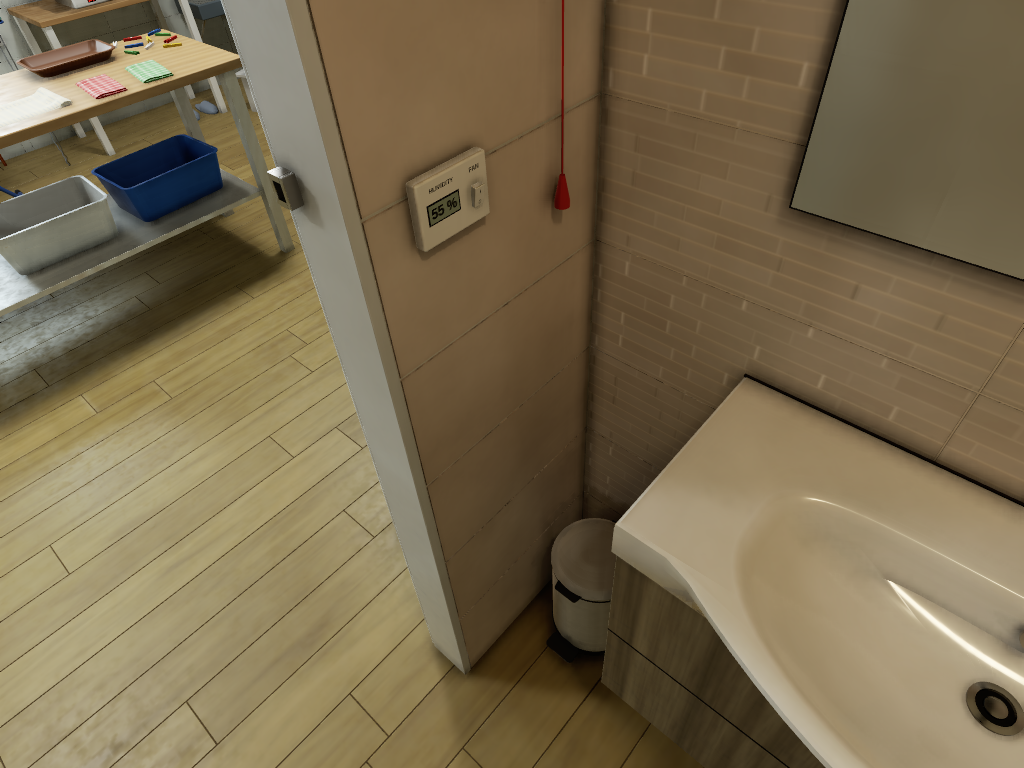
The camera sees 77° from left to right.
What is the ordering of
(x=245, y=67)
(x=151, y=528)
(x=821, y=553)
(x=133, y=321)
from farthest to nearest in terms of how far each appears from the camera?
(x=133, y=321) → (x=151, y=528) → (x=821, y=553) → (x=245, y=67)

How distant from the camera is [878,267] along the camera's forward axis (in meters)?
0.819

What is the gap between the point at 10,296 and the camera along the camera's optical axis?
2.337 meters

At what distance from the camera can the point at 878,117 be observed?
0.706 meters

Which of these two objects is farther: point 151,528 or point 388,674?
point 151,528

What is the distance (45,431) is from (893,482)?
2.609 metres

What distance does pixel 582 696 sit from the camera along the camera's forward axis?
1554 millimetres

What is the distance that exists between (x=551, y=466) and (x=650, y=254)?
56.2 cm

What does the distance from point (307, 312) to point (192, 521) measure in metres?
1.036

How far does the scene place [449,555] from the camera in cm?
124.7

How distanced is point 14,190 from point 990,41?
4.579 m

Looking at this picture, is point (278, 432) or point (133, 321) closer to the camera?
point (278, 432)

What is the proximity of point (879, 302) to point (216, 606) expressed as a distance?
1.759 m

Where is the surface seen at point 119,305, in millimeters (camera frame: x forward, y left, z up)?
(2810, 1729, 346)

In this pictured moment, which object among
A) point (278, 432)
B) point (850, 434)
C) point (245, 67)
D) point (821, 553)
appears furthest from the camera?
point (278, 432)

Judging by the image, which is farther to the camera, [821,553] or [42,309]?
[42,309]

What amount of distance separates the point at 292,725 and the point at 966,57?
1.761 metres

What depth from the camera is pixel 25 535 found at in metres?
1.973

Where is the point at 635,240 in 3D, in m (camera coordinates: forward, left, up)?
(1.067, -0.206, 0.240)

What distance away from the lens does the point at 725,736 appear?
1.034 meters

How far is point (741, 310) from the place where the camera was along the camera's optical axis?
3.283 ft

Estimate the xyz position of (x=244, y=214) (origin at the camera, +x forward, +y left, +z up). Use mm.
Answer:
(3328, 1396, 884)

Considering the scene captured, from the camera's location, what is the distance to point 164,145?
2846 millimetres
